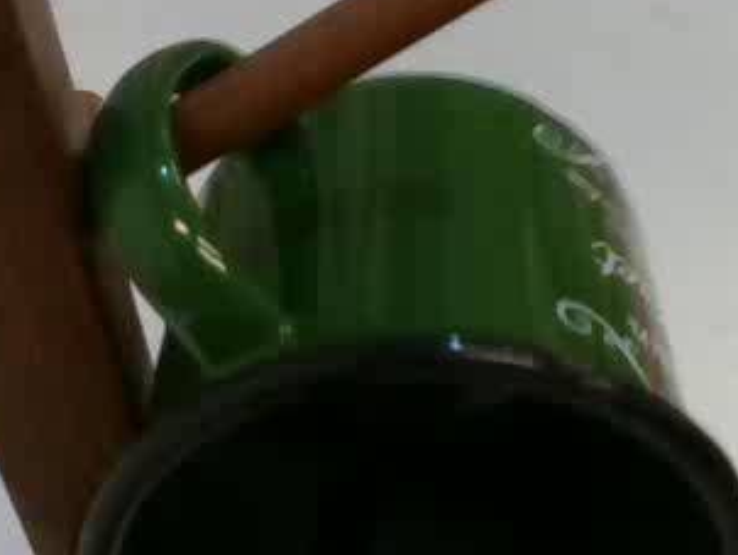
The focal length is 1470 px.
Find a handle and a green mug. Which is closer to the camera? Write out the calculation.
Handle: pixel (226, 321), depth ≈ 16.8 cm
Green mug: pixel (551, 514), depth ≈ 22.3 cm
Depths: 16.8 < 22.3
Answer: handle
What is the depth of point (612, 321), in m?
0.18
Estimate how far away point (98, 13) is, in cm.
66.0
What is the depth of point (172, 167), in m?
0.17
